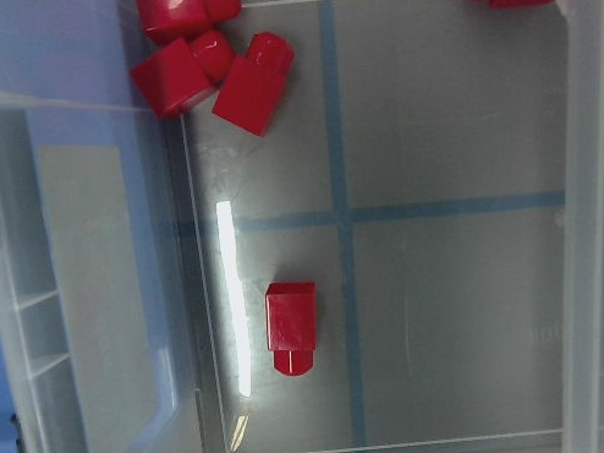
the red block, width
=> 32 millimetres
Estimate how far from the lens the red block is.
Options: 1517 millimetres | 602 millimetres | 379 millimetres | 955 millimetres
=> 379 millimetres
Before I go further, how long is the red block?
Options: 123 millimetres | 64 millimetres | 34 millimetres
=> 64 millimetres
